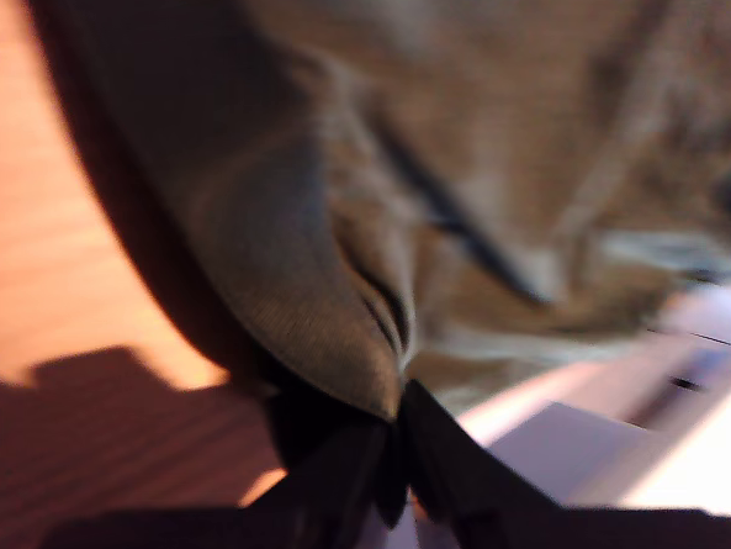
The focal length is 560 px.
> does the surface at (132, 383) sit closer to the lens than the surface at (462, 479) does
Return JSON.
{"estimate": false}
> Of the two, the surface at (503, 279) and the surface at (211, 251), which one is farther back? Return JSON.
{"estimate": "surface at (503, 279)"}
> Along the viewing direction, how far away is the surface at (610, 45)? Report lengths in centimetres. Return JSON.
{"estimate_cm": 18.6}
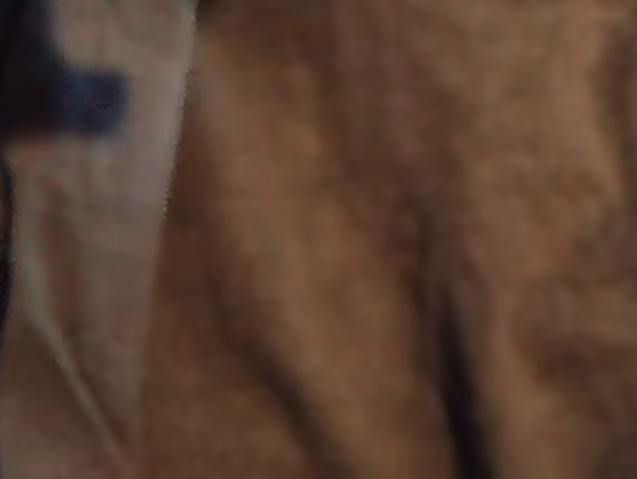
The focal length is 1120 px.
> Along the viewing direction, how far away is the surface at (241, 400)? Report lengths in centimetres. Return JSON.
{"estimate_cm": 13.9}
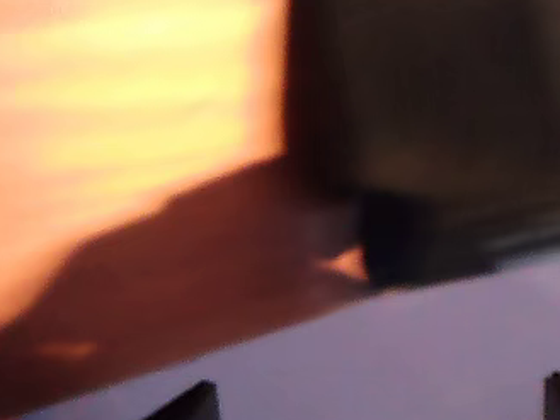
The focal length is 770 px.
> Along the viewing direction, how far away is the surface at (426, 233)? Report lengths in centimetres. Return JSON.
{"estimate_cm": 11.8}
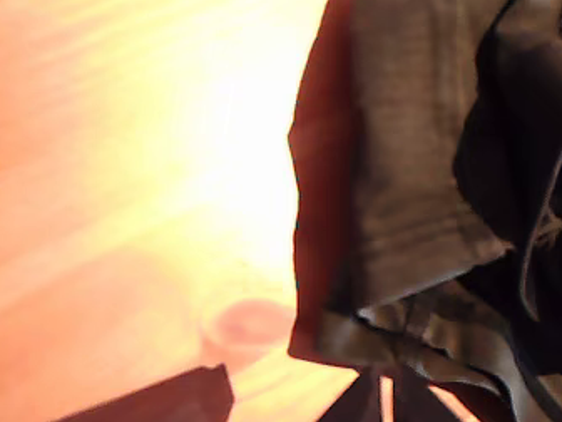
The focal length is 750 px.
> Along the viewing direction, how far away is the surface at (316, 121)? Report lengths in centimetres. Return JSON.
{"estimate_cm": 19.7}
